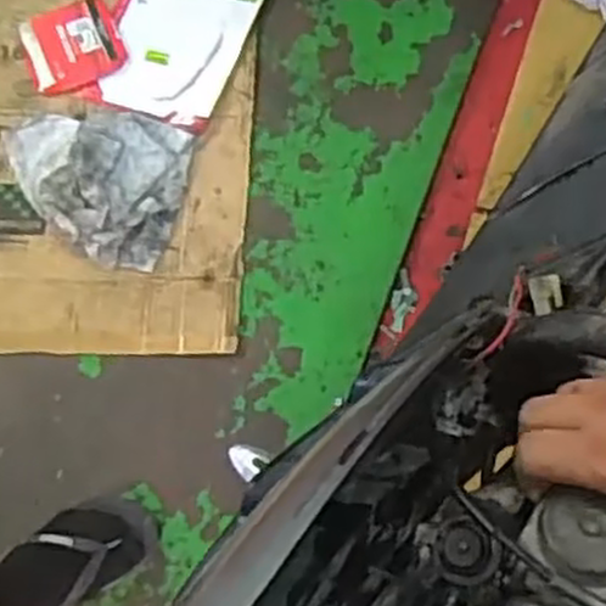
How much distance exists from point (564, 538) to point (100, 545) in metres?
0.762

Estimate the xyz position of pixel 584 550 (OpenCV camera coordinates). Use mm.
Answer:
(133, 117, 440)

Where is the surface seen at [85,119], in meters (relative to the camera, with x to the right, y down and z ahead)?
(-0.279, -0.238, 1.295)

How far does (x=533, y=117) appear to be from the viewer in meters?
1.061

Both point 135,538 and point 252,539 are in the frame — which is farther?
point 135,538

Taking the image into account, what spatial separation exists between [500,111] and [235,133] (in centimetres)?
37.2

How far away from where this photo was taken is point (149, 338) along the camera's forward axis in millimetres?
1214

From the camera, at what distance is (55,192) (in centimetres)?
126.2

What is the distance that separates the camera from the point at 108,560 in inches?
43.58

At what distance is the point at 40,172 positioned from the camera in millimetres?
1300

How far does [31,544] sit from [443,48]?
0.801m

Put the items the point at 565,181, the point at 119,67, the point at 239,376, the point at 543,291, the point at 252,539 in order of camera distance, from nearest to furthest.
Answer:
the point at 252,539, the point at 543,291, the point at 565,181, the point at 239,376, the point at 119,67

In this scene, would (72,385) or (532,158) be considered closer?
(532,158)

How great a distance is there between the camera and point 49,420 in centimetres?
121.1

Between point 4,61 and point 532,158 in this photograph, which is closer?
point 532,158

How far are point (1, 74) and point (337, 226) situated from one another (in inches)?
19.94

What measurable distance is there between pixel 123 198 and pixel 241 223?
0.484ft

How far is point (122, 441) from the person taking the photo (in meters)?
1.192

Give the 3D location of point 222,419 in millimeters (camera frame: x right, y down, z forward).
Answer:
(-96, 141, 1182)

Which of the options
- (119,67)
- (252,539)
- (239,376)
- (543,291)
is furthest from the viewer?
(119,67)

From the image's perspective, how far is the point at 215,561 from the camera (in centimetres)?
43.6

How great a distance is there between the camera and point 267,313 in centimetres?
120.5

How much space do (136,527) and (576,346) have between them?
0.750 meters
